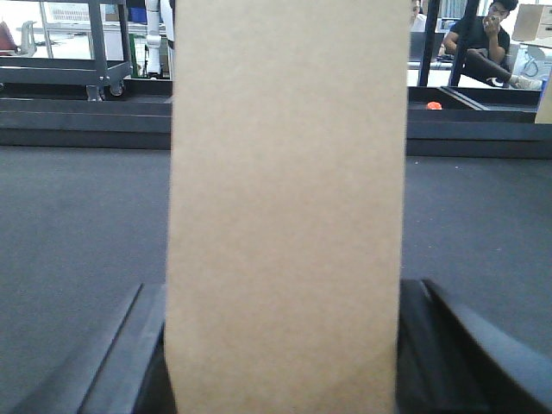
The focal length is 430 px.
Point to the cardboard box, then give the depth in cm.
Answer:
(289,172), 9.0 cm

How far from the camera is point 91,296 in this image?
0.513m

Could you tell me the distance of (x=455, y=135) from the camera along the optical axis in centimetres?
95.6

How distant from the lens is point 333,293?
0.296 feet

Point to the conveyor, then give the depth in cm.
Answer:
[78, 224], 66.8 cm

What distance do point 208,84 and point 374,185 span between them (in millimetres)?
41

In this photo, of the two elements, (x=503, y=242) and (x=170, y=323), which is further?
(x=503, y=242)

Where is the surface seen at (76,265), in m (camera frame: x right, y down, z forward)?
(-0.264, 0.095, 0.568)

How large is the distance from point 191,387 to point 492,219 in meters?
0.718

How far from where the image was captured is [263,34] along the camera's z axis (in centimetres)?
9.0

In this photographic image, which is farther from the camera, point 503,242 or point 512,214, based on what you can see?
point 512,214

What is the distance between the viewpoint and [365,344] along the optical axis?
90 millimetres

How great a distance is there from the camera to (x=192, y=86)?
0.091 m

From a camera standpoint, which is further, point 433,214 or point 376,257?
point 433,214

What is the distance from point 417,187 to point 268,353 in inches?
30.67

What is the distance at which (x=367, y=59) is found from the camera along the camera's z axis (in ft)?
0.296

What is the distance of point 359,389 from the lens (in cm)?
9.1

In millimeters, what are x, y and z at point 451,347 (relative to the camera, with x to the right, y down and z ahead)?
(35, 30, 84)

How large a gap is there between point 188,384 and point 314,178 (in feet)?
0.167
